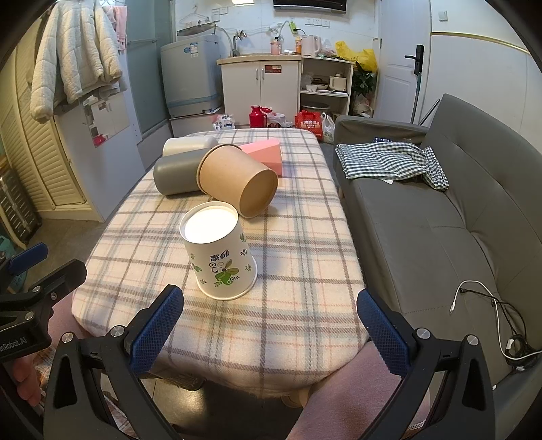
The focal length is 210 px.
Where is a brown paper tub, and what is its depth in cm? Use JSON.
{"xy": [230, 176], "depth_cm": 25.4}
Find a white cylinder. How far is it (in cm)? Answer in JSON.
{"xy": [223, 263], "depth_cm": 17.5}
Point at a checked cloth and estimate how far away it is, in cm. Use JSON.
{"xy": [271, 341], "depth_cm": 17.4}
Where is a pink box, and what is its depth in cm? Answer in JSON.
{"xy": [266, 152], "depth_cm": 33.5}
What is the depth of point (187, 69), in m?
1.36
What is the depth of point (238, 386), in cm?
16.0
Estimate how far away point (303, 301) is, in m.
0.20
